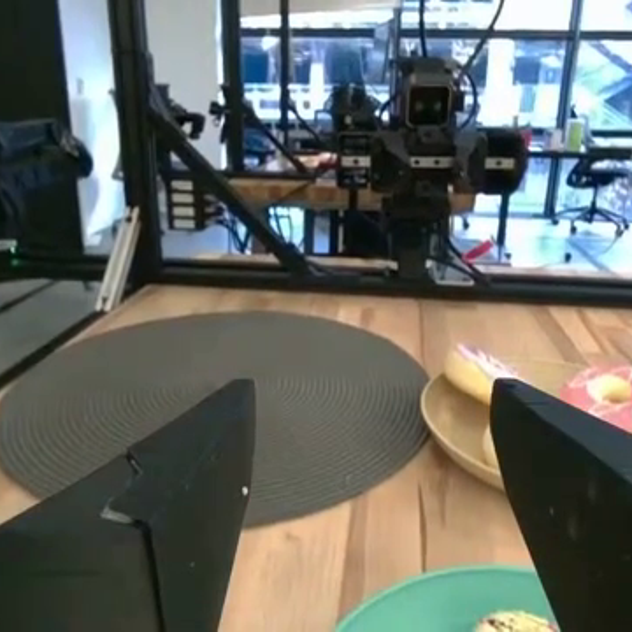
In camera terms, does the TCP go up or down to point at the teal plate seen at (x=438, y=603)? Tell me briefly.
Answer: Direction: down.
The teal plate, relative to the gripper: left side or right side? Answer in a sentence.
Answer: Pretty sure it's right.
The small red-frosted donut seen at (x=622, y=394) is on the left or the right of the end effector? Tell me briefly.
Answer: Right, that's it.
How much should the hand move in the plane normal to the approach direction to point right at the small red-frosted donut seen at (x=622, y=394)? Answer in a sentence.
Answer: Go 210 millimeters right and 156 millimeters down.
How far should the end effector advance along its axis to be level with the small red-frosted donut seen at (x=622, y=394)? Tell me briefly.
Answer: 288 millimeters forward.
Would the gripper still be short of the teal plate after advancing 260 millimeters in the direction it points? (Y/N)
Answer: N
